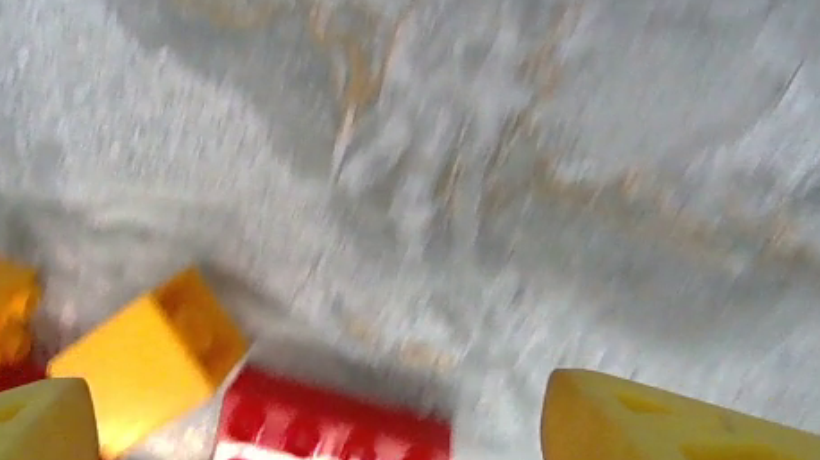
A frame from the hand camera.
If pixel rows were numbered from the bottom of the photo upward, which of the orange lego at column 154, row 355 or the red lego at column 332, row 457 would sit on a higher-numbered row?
the orange lego
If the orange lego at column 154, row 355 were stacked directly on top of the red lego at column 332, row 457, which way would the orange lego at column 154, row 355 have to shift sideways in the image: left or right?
right
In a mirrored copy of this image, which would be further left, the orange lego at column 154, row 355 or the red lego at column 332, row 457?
the red lego
